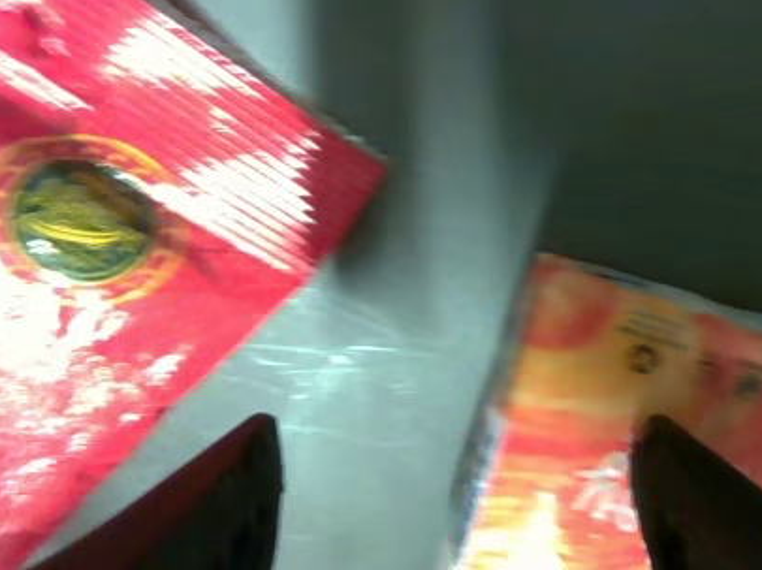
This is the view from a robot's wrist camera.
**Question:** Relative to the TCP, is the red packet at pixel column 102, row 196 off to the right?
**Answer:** No.

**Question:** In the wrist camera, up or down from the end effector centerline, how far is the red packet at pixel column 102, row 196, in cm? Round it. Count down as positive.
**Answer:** -3

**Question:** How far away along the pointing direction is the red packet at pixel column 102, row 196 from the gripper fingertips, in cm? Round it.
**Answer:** 2

